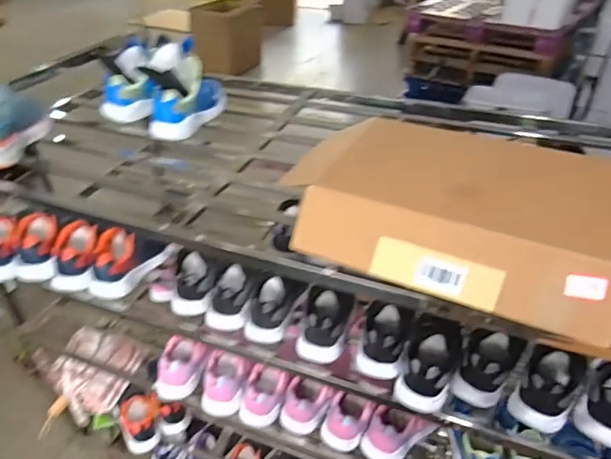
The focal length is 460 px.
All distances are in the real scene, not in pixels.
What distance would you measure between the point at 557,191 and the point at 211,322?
0.551 m

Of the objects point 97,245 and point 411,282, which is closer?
point 411,282

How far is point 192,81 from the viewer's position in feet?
2.870

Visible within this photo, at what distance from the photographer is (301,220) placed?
593mm

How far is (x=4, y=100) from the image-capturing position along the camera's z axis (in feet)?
2.603

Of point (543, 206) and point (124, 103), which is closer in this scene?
point (543, 206)

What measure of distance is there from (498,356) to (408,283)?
0.259 metres

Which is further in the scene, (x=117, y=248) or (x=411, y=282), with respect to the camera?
(x=117, y=248)

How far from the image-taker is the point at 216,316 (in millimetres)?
778

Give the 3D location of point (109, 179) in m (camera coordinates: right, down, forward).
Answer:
(-0.503, -0.125, 1.151)

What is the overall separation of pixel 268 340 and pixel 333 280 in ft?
0.773

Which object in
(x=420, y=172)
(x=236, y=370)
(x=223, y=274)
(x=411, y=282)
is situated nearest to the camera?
(x=411, y=282)

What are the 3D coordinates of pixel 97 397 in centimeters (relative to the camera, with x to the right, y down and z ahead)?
(-51.2, 41.4, 106.9)

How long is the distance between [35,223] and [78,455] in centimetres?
88.6

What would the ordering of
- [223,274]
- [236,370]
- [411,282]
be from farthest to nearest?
1. [236,370]
2. [223,274]
3. [411,282]

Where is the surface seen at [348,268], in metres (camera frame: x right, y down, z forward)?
(0.052, 0.050, 0.576)

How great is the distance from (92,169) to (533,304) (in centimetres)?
99.6

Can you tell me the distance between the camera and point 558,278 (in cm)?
48.2

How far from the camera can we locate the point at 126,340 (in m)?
1.164

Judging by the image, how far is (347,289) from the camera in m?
0.595

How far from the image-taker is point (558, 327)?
47.9 centimetres

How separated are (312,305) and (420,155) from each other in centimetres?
28.1

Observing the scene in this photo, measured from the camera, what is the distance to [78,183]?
114.3 cm
